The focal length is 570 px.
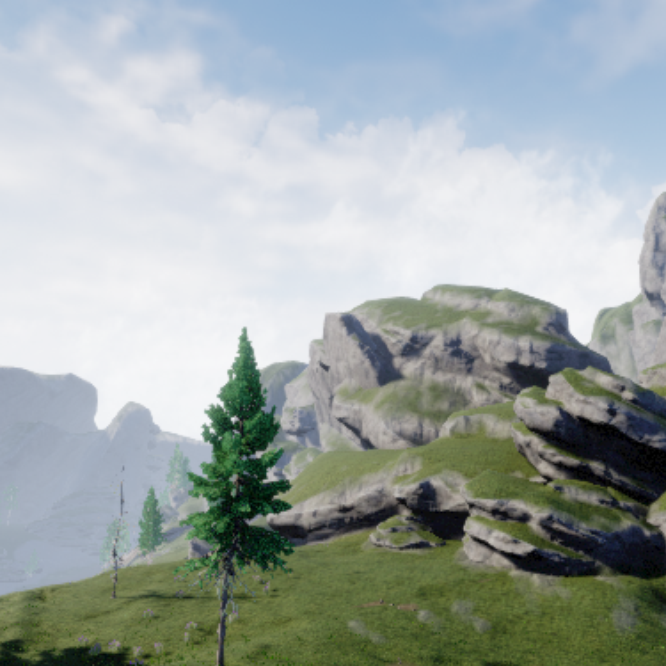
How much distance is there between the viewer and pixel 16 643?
33.7 m

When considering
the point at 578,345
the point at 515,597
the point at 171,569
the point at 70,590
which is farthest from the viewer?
the point at 578,345

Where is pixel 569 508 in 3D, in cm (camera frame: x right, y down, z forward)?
(1854, 1390, 4234)

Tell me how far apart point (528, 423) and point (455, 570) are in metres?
14.6

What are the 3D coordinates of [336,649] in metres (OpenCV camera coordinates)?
(0.38, 16.71, 30.13)

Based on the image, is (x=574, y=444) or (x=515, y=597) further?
(x=574, y=444)

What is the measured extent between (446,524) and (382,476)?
27.3ft

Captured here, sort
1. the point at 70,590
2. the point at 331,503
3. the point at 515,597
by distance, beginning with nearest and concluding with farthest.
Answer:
the point at 515,597 < the point at 70,590 < the point at 331,503

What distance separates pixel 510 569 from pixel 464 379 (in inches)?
1417

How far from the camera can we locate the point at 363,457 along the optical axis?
6527 cm

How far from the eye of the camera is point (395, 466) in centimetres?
5765

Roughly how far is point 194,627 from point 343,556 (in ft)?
52.3

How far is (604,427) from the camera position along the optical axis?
1776 inches

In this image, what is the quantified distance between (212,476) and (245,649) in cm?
997

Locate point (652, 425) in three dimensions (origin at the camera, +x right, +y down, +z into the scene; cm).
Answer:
(2652, 785, 4401)

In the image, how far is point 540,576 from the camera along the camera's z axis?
39.7 m

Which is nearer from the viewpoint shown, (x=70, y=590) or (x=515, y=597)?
(x=515, y=597)

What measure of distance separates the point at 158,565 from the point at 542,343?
4865cm

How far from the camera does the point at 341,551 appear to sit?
162 ft

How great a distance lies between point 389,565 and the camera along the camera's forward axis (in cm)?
4367

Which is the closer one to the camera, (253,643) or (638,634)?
(253,643)

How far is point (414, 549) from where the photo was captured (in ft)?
157

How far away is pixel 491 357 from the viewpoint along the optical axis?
240 feet
